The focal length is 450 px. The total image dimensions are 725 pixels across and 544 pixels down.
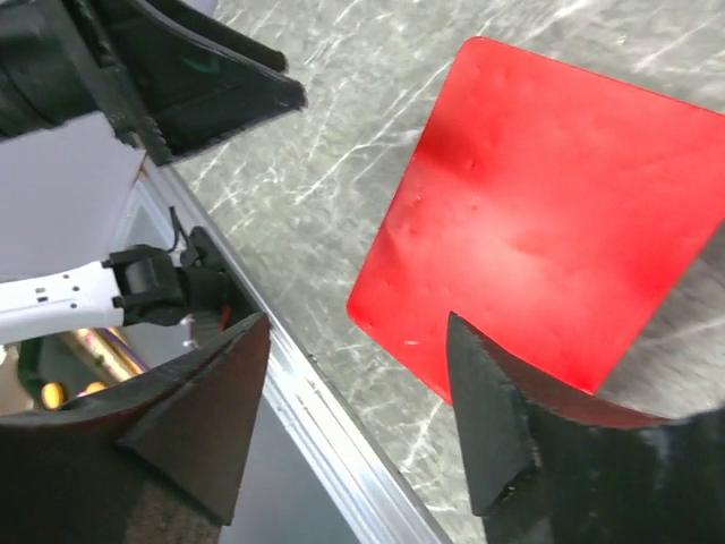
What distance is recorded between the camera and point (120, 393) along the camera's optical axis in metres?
0.08

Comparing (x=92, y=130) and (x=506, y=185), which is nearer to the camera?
(x=506, y=185)

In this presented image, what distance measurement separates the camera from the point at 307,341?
1.717 feet

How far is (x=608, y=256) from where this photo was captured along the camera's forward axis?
269 mm

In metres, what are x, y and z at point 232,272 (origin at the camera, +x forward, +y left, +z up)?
(0.596, 0.185, -0.004)

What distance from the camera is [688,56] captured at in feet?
0.99

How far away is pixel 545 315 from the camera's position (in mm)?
293

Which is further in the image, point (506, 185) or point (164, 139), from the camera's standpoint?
point (506, 185)

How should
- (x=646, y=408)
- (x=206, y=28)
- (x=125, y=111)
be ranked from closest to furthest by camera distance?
(x=125, y=111) → (x=206, y=28) → (x=646, y=408)

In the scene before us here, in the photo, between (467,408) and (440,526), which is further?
(440,526)

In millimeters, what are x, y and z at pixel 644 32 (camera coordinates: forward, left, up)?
(318, -197, 172)

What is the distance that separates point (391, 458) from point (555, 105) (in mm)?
358

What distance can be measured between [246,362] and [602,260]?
9.12 inches

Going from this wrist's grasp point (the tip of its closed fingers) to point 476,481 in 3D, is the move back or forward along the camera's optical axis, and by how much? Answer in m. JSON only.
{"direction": "back", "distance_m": 0.042}

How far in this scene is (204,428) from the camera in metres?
0.10

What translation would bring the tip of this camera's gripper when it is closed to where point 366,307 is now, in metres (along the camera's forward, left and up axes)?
(0.231, -0.001, -0.014)

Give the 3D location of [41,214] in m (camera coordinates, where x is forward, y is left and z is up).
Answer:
(0.687, 0.514, 0.086)

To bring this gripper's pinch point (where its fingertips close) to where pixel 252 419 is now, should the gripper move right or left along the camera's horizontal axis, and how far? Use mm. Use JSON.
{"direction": "left", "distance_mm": 30}

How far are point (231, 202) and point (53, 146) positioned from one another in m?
0.28

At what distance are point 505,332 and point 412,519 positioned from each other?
0.25 m

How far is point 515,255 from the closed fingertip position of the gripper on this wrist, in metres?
0.19

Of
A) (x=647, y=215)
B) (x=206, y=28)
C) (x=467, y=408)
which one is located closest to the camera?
(x=467, y=408)

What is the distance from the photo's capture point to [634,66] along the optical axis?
32.2cm

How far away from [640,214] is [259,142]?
448 millimetres

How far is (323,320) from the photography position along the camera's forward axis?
0.51 meters

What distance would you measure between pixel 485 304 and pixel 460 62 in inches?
6.92

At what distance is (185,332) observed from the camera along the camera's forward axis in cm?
66.6
